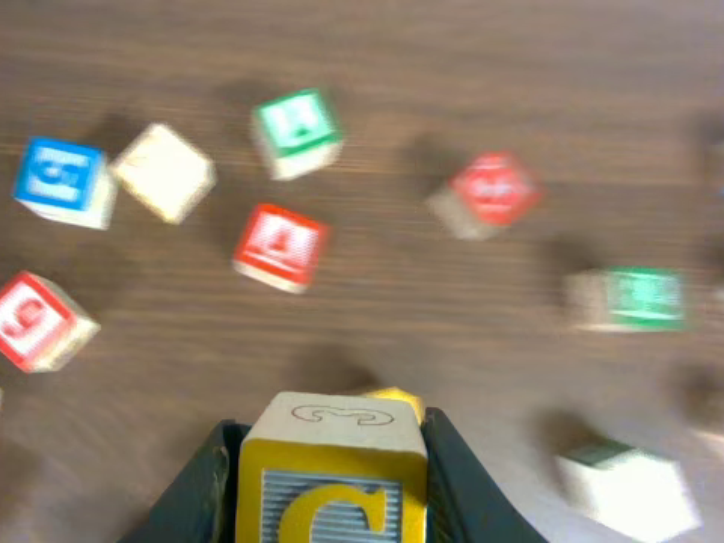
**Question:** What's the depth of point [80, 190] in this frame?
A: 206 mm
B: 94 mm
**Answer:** A

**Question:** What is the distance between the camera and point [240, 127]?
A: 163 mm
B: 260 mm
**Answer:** B

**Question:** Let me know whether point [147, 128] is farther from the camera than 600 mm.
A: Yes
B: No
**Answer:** B

